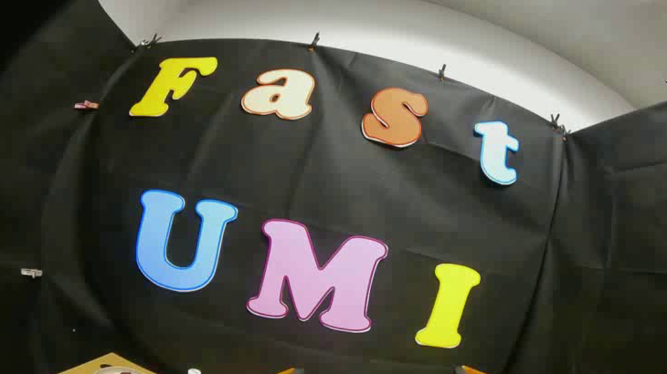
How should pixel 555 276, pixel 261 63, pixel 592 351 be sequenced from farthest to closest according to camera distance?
pixel 261 63
pixel 555 276
pixel 592 351

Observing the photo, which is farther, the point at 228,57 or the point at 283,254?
the point at 228,57

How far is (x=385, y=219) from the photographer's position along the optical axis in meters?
0.813

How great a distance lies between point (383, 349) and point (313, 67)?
1.038 metres

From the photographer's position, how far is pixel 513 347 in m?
0.712

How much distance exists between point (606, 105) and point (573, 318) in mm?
1432

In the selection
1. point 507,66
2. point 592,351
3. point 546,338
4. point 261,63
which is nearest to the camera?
point 592,351

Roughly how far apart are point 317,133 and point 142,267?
691mm

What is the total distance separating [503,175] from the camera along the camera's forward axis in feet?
2.877

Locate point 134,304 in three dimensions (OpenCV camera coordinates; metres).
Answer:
(-0.638, 0.353, 0.710)

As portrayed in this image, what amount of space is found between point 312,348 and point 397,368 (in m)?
0.259

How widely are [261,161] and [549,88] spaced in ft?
4.260

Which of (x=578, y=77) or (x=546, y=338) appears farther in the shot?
(x=578, y=77)

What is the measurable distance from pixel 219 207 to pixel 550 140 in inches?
47.21

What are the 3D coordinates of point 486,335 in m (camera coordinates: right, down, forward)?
(0.467, 0.511, 0.723)

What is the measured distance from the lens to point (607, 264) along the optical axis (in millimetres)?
588

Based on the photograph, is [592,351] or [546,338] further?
[546,338]

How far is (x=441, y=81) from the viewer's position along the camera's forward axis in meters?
0.981

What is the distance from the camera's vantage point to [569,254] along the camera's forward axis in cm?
74.4

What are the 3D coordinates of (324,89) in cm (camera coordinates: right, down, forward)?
(-3.8, -36.3, 92.6)

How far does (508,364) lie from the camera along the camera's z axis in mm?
696

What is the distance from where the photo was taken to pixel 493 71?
1069 millimetres

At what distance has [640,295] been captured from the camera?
43.2cm
